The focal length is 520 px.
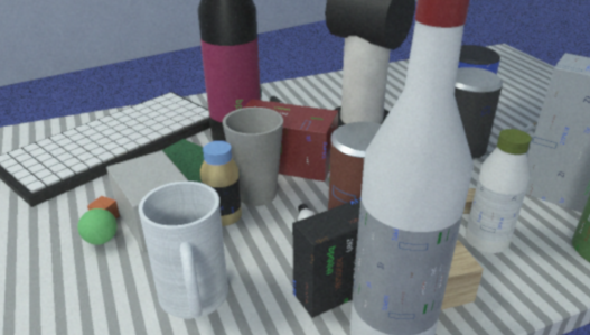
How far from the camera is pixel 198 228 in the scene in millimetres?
431

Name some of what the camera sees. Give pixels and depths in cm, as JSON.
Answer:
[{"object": "ball", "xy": [96, 226], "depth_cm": 54.8}, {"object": "box", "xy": [582, 126], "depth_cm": 57.2}, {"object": "bottle", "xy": [413, 193], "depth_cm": 33.8}, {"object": "mug", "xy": [186, 242], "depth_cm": 43.0}]

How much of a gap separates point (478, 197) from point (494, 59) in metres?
0.288

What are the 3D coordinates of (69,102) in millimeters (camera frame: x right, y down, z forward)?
(-1139, -326, 2656)

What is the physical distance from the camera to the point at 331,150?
0.552m

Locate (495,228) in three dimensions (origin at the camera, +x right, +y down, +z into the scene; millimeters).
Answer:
(211, 64, 538)

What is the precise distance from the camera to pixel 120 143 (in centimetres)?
72.5

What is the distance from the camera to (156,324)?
476mm

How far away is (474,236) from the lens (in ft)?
1.835

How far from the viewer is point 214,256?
0.460m

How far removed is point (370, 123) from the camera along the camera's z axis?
0.574m

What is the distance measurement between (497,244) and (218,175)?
0.311 m

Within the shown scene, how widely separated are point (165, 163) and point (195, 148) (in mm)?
103

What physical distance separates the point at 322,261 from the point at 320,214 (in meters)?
0.044

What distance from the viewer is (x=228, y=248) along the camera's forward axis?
1.855 feet
